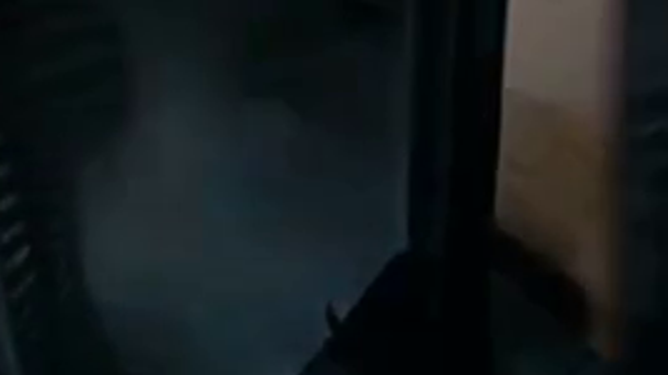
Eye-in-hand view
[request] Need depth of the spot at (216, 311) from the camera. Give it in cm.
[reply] Estimated at 18.9 centimetres.
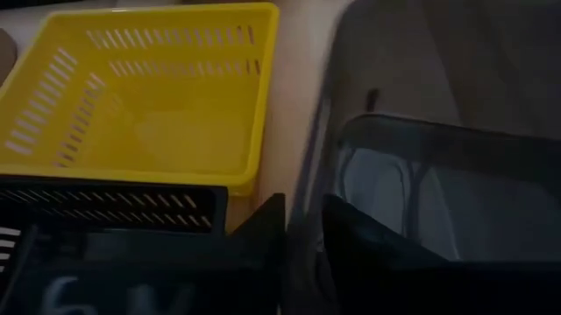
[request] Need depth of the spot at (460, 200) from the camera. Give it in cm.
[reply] Estimated at 17.3 centimetres.
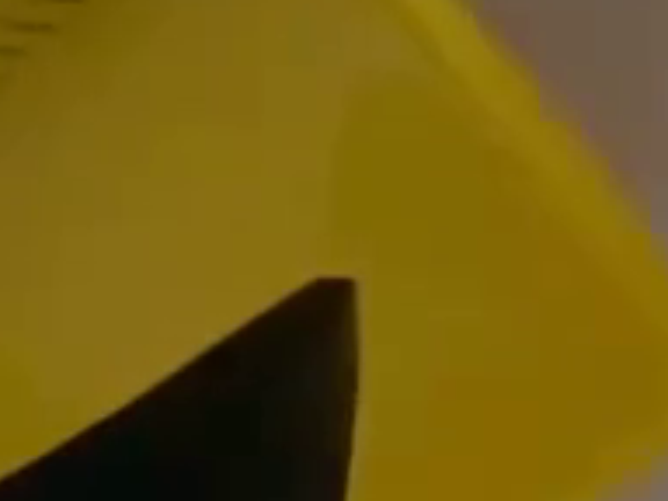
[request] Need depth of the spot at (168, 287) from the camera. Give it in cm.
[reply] Estimated at 22.5 centimetres.
